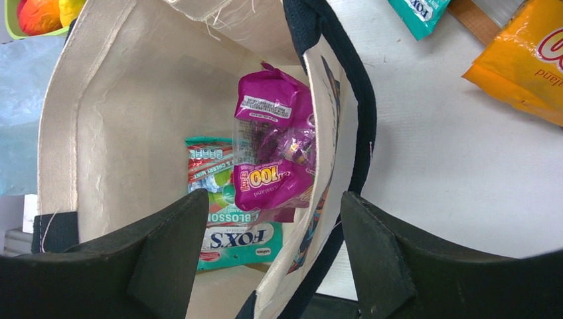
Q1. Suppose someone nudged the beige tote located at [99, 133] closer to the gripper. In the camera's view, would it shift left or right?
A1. right

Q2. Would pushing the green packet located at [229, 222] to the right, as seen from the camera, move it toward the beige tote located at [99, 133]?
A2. no

